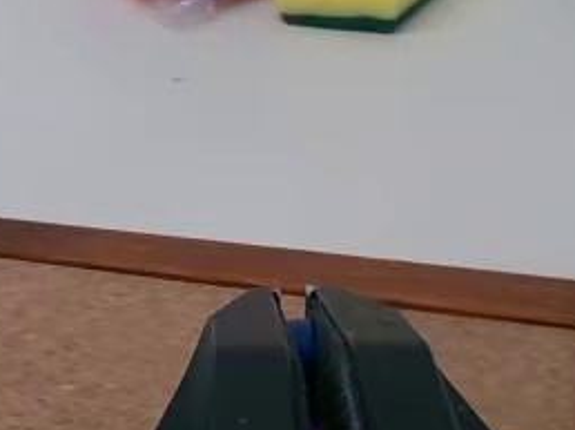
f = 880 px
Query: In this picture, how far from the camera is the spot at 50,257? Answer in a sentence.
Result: I'd estimate 24.9 cm.
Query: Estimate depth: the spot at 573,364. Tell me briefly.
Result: Around 20.2 cm.
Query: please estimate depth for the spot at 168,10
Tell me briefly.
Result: 46.6 cm, roughly.
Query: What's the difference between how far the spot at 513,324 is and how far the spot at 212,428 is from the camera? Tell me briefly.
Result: About 14.5 cm.
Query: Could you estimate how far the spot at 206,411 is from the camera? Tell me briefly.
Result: Estimated at 7.2 cm.
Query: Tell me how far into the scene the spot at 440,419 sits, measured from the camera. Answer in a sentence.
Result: The spot at 440,419 sits about 7.2 cm away.
